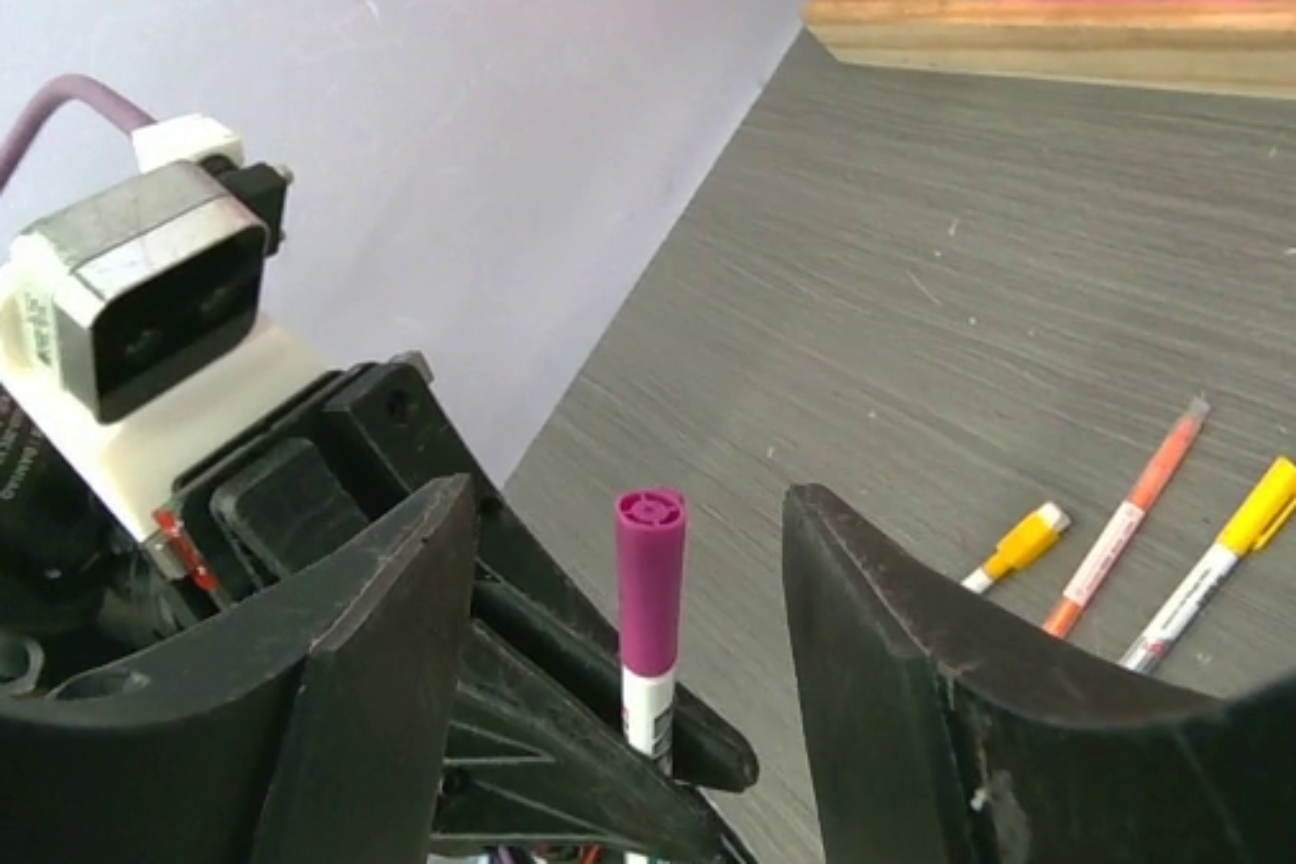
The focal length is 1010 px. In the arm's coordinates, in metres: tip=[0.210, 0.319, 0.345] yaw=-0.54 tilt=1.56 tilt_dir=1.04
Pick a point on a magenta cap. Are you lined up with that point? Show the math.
Magenta cap: at (650, 517)
Going straight down, the gripper lands at: (672, 529)
Error right in the picture: about -0.004 m
Error up in the picture: about 0.003 m
Picture right, in the arm's axes = (cos(yaw), sin(yaw)) = (cos(-0.54), sin(-0.54)) = (0.858, -0.514)
Picture up, in the arm's axes = (-sin(yaw), cos(yaw)) = (0.514, 0.858)
Move = error right * picture right + error up * picture up = -0.004 * (0.858, -0.514) + 0.003 * (0.514, 0.858) = (-0.002, 0.005) m
New position = tip + move = (0.210, 0.319) + (-0.002, 0.005) = (0.208, 0.324) m
Distance to move = sqrt((-0.002)^2 + 0.005^2) = 0.005 m
Lined up (within 0.02 m)? 0.005 < 0.02, so yes
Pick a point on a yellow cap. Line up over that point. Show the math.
Yellow cap: at (1281, 486)
Going straight down, the gripper lands at: (672, 529)
Error right in the picture: about 0.052 m
Error up in the picture: about 0.131 m
Picture right, in the arm's axes = (cos(yaw), sin(yaw)) = (cos(-0.54), sin(-0.54)) = (0.858, -0.514)
Picture up, in the arm's axes = (-sin(yaw), cos(yaw)) = (0.514, 0.858)
Move = error right * picture right + error up * picture up = 0.052 * (0.858, -0.514) + 0.131 * (0.514, 0.858) = (0.112, 0.086) m
New position = tip + move = (0.210, 0.319) + (0.112, 0.086) = (0.322, 0.405) m
Distance to move = sqrt(0.112^2 + 0.086^2) = 0.141 m
Lined up before the move (within 0.02 m)? 0.141 >= 0.02, so no
